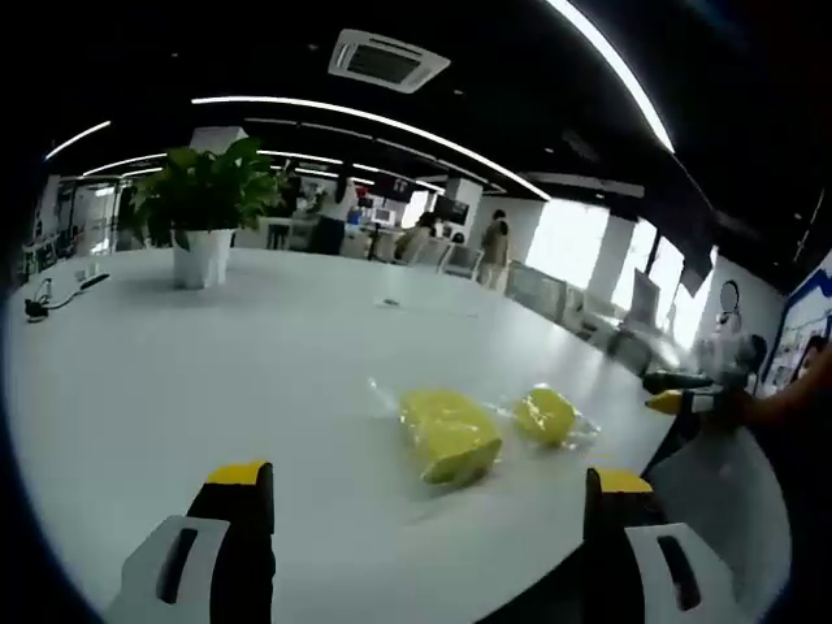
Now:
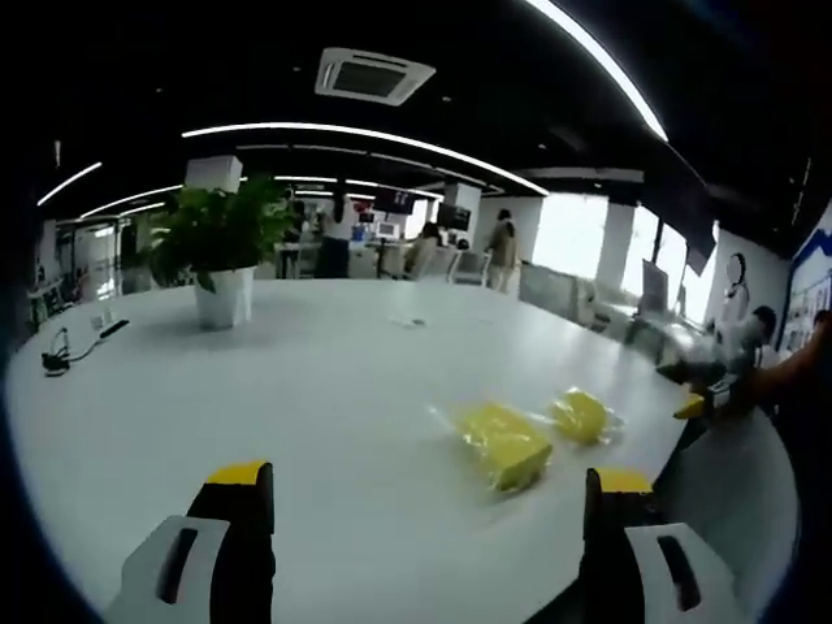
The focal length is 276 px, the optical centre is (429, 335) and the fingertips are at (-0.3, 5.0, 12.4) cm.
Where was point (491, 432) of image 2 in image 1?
[433, 417]
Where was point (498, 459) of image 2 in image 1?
[437, 449]
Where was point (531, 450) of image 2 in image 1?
[474, 442]
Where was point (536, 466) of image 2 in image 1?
[482, 461]
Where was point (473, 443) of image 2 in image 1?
[408, 426]
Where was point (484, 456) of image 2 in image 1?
[418, 442]
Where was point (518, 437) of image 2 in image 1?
[465, 427]
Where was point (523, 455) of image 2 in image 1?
[465, 447]
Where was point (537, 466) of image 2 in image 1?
[484, 461]
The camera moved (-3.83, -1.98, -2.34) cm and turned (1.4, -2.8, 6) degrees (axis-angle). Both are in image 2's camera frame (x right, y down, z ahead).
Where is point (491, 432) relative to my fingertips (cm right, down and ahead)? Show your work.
Match in image 1: (433, 417)
Lens distortion: too large to triangulate
Estimated depth ≈ 27.0 cm
Right of the camera ≈ 6.4 cm
Down from the camera ≈ 10.1 cm
Offset = (right, down, depth) - fingertips = (6.4, 10.1, 27.0) - (-0.3, 5.0, 12.4) = (6.7, 5.1, 14.6) cm
Would closing now pinch that exact spot? no
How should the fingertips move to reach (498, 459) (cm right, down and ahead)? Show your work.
Match in image 1: (437, 449)
Lens distortion: too large to triangulate
Estimated depth ≈ 23.4 cm
Right of the camera ≈ 6.4 cm
Down from the camera ≈ 11.6 cm
Offset = (right, down, depth) - fingertips = (6.4, 11.6, 23.4) - (-0.3, 5.0, 12.4) = (6.7, 6.6, 11.0) cm
Would closing now pinch that exact spot? no
